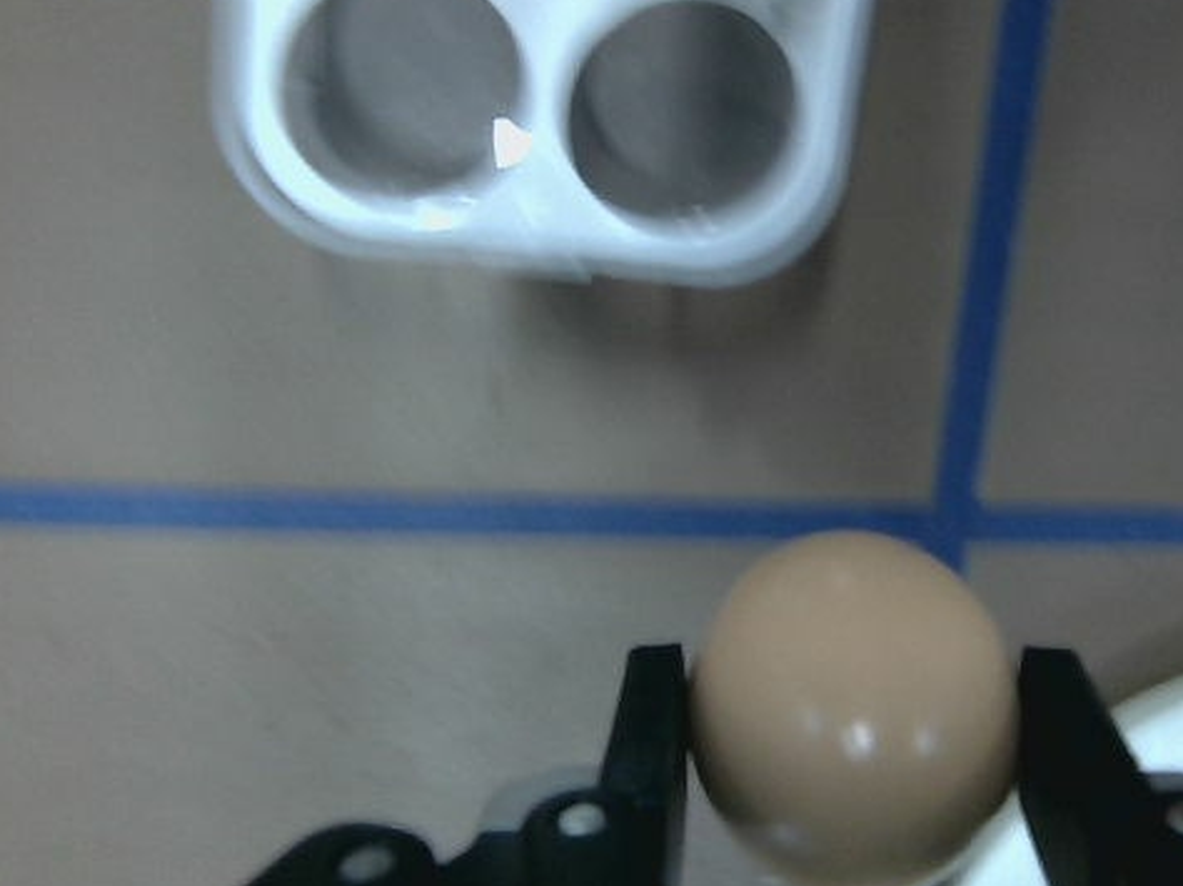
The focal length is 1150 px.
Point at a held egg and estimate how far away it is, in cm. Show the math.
Pixel: (854, 707)
Edges: (692, 716), (1017, 716)
Size in the image = 1017 − 692 = 325 px
Actual size ≈ 3.8 cm
Distance from the camera = focal length × actual size ÷ size in the image = 1150 × 3.8 ÷ 325 = 13.4 cm
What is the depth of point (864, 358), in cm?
24.4
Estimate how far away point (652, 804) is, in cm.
11.5
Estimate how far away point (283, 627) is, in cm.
25.2
